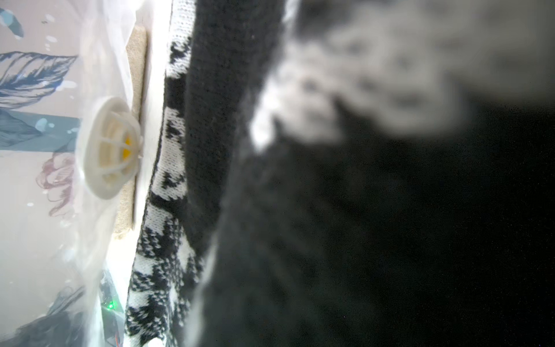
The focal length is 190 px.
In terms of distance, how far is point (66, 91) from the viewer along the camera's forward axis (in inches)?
18.02

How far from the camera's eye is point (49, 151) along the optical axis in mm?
467

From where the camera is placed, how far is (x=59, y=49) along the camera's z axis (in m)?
0.43

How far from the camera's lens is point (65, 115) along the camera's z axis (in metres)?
0.47

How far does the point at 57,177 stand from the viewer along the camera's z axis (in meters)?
0.49

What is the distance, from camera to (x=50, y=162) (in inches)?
18.61

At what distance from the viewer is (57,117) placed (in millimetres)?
460

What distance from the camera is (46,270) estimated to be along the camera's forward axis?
52.2 cm

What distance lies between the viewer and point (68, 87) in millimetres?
458
